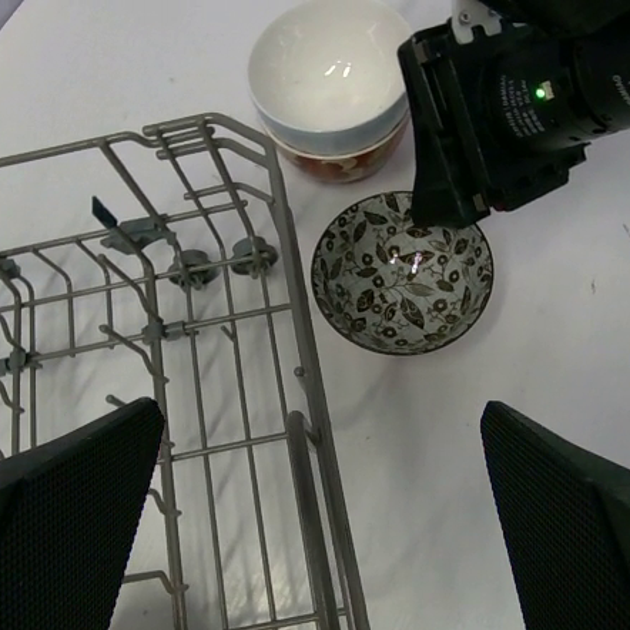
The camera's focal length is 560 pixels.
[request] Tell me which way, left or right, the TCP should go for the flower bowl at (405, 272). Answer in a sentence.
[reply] For alignment with the flower bowl at (405, 272), the direction of travel is right.
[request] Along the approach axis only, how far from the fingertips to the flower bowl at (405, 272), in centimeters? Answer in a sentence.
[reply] The along-axis distance from the fingertips to the flower bowl at (405, 272) works out to 21.9 cm.
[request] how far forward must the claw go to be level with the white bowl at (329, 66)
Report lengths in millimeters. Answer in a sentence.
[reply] The forward offset of the white bowl at (329, 66) from the gripper's fingertips along the gripper's pointing direction is 361 mm.
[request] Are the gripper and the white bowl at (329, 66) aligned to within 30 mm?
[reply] No
